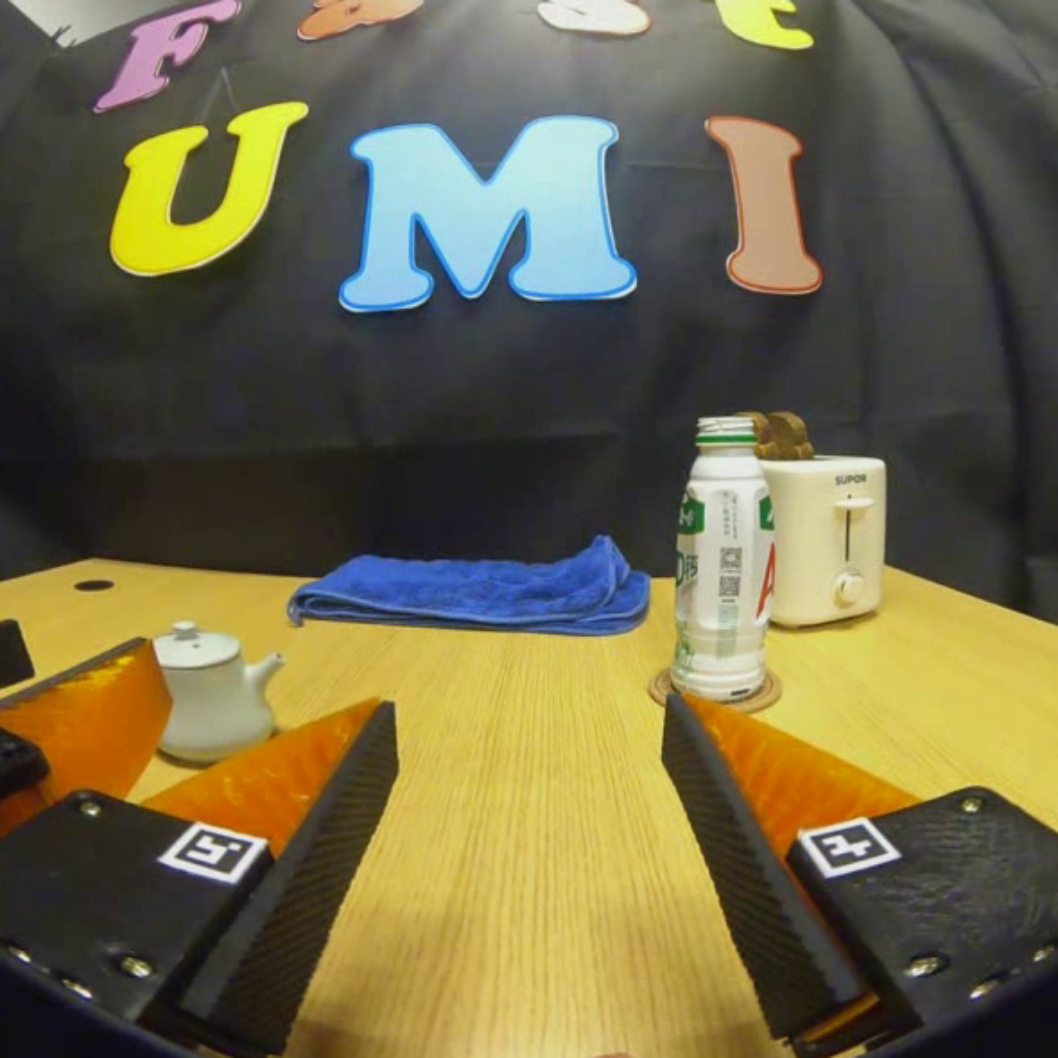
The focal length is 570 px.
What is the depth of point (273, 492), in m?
0.725
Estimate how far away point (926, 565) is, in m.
0.666
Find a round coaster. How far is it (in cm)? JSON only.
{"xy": [759, 700], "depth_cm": 33.3}
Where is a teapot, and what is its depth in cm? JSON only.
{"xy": [216, 685], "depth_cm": 24.1}
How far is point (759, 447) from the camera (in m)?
0.545
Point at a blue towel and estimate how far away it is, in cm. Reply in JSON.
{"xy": [574, 596], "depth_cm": 54.6}
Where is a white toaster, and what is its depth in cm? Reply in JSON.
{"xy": [831, 488], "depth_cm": 44.9}
